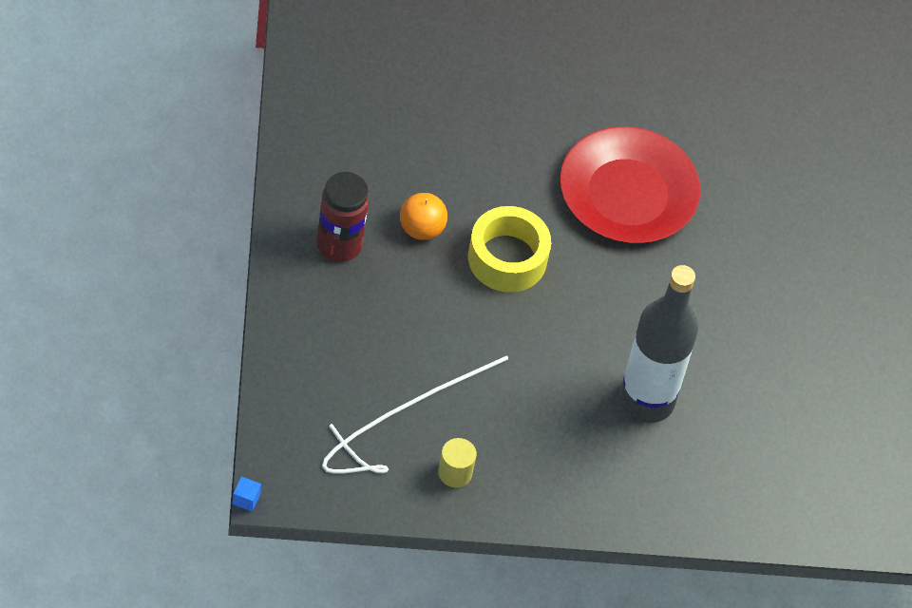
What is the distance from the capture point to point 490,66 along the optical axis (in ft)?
15.176

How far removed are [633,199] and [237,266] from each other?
0.869m

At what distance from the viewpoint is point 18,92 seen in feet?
17.366

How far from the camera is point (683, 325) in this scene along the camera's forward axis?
416.3 cm

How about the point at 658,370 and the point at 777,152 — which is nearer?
the point at 658,370

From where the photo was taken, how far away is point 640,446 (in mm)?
4314

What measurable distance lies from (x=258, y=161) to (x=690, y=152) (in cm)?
60.5

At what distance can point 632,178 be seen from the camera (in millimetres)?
4542

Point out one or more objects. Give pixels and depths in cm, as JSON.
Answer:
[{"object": "block", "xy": [246, 494], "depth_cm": 418.3}, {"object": "bottle", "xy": [660, 351], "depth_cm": 418.8}]

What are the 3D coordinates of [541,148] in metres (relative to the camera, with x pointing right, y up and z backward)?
(0.118, 0.216, -4.558)

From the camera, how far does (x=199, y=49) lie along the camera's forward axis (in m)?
5.376

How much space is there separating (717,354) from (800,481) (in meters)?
0.215

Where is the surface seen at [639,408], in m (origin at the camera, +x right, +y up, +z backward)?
(0.242, -0.138, -4.311)

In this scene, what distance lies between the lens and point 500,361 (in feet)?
14.295

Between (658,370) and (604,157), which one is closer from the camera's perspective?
(658,370)

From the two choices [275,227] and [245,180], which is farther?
[245,180]

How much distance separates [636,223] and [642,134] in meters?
0.141

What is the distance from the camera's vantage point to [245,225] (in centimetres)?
519.9
